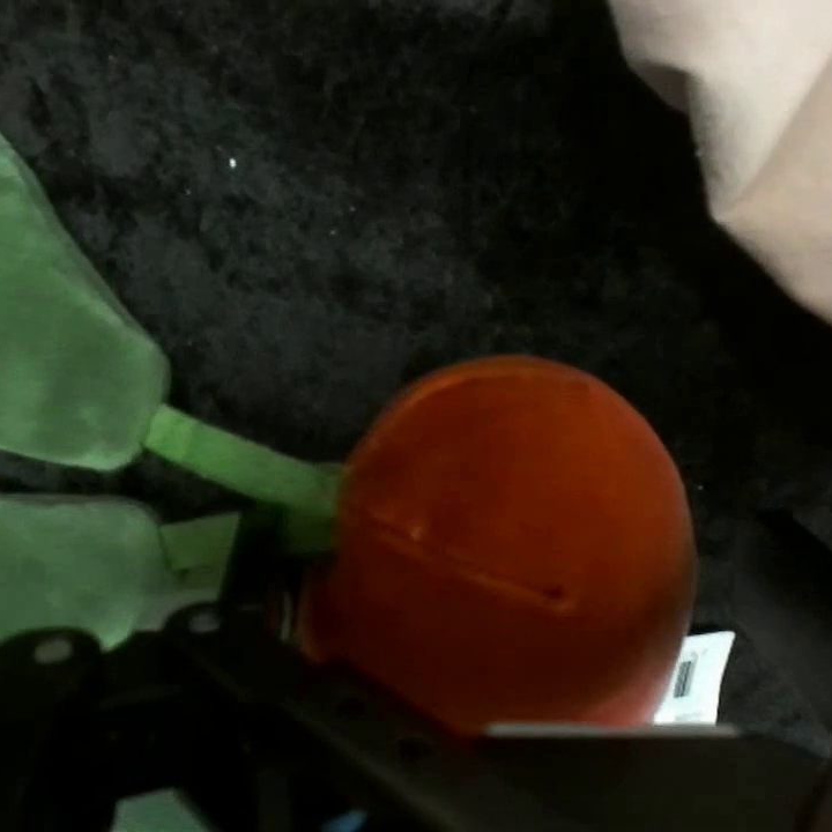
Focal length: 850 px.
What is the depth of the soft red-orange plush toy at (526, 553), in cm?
14.7
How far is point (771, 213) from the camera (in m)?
0.146
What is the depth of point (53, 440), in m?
0.175
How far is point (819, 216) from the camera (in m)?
0.144
